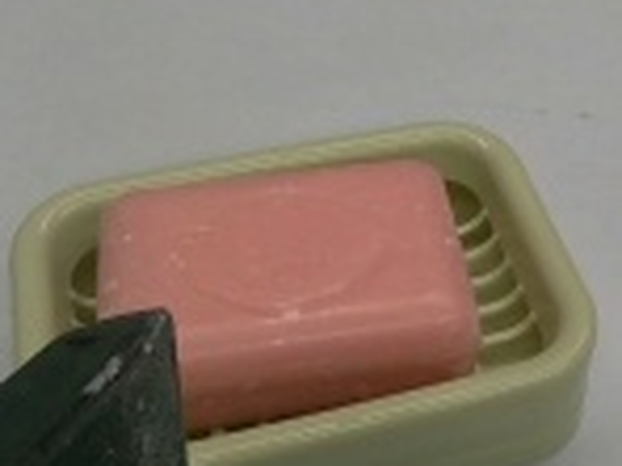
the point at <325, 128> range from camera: 288 mm.
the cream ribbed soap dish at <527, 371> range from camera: 185 mm.
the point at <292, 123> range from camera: 290 mm.
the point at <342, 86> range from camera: 301 mm.
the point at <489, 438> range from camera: 192 mm.
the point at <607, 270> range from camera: 242 mm.
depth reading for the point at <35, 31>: 327 mm.
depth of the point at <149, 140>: 288 mm.
